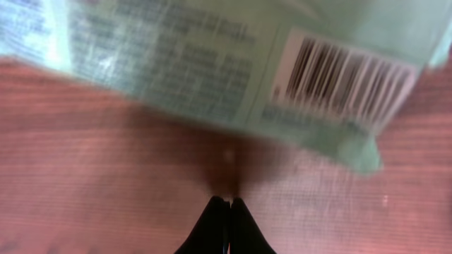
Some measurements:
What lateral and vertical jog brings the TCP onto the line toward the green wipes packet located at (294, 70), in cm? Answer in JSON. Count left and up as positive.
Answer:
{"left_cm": -2, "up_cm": 6}
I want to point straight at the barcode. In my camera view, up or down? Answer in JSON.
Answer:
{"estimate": "up"}
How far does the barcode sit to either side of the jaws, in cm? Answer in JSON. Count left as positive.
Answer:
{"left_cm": -4}
